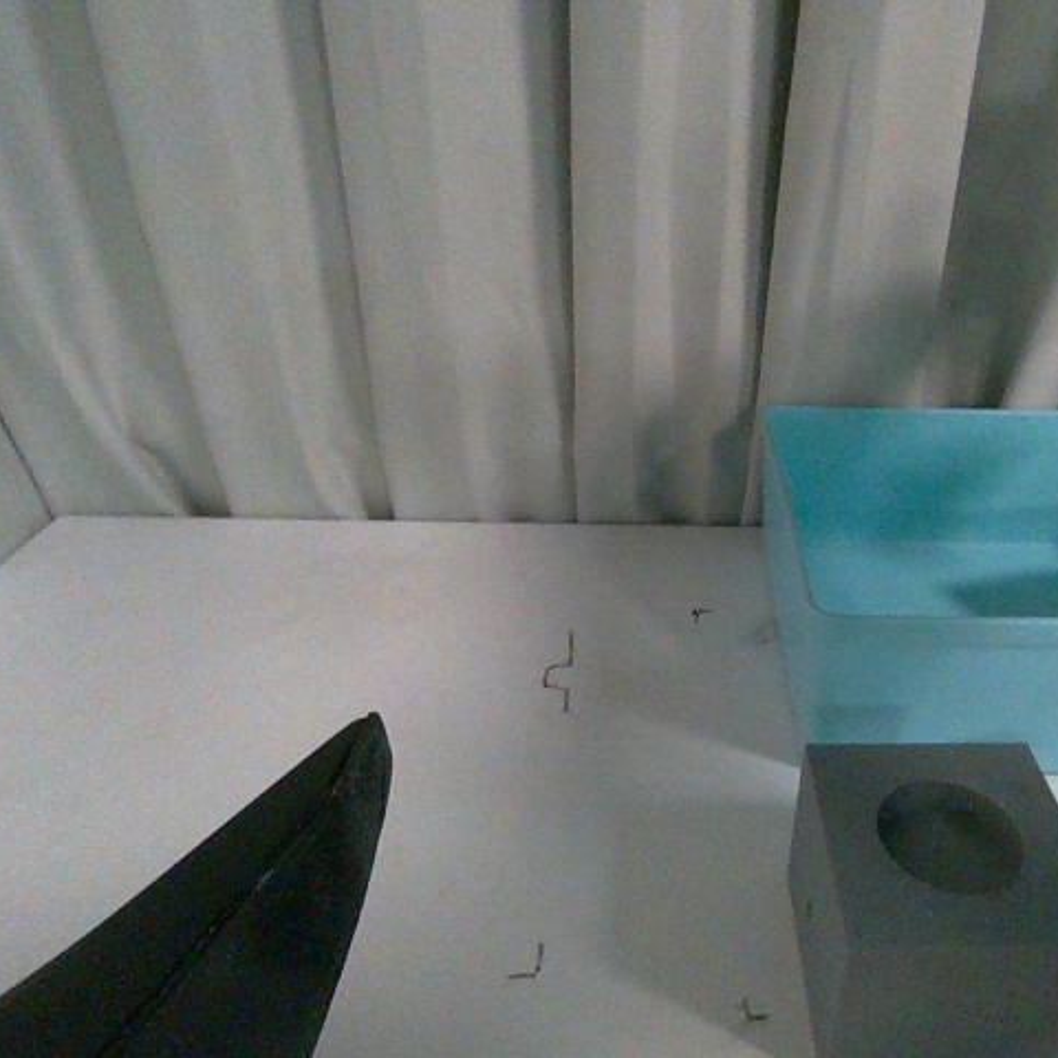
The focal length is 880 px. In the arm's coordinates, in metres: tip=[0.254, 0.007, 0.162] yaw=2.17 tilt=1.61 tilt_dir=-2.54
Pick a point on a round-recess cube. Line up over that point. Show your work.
Round-recess cube: at (948, 893)
Where the gripper would land: below the image
Error right in the image ≈ 0.095 m
Error up in the image ≈ 0.120 m
Image right, in the arm's axes = (cos(yaw), sin(yaw)) = (cos(2.17), sin(2.17)) = (-0.564, 0.826)
Image up, in the arm's axes = (-sin(yaw), cos(yaw)) = (-0.826, -0.564)
Move = error right * image right + error up * image up = 0.095 * (-0.564, 0.826) + 0.120 * (-0.826, -0.564) = (-0.153, 0.011) m
New position = tip + move = (0.254, 0.007) + (-0.153, 0.011) = (0.101, 0.018) m
Length of the move = sqrt((-0.153)^2 + 0.011^2) = 0.153 m
Lined up before moving (within 0.02 m)? 0.153 >= 0.02, so no
